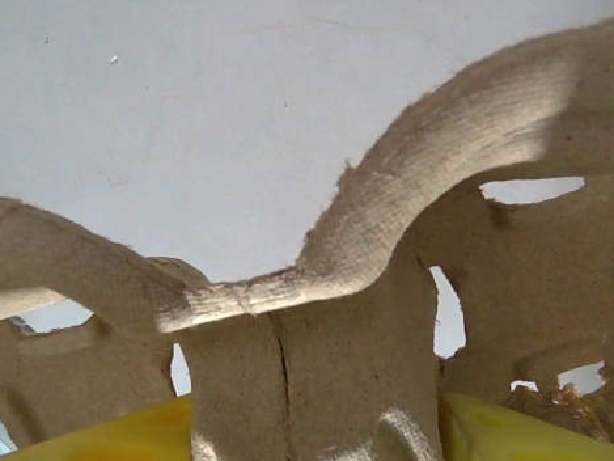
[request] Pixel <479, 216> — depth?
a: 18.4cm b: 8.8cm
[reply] b
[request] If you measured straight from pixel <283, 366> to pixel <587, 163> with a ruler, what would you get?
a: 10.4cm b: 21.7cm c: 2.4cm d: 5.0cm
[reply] d
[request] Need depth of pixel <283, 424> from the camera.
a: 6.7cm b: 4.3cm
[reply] a
